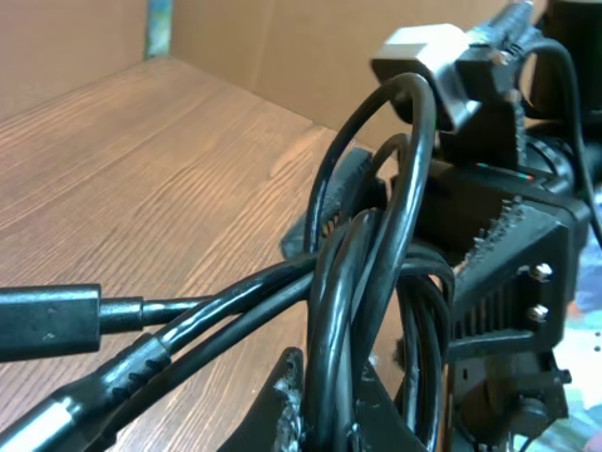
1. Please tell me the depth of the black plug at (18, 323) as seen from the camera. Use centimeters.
9.2
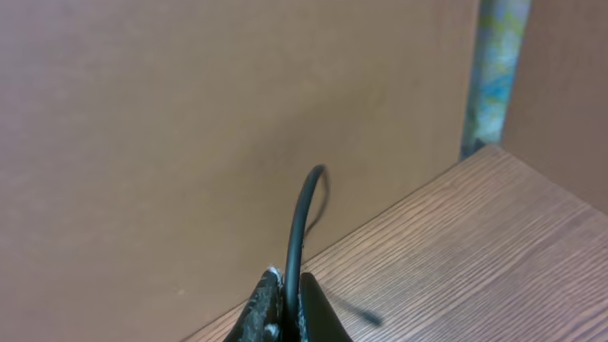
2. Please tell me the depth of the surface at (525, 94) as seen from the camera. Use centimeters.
44.3
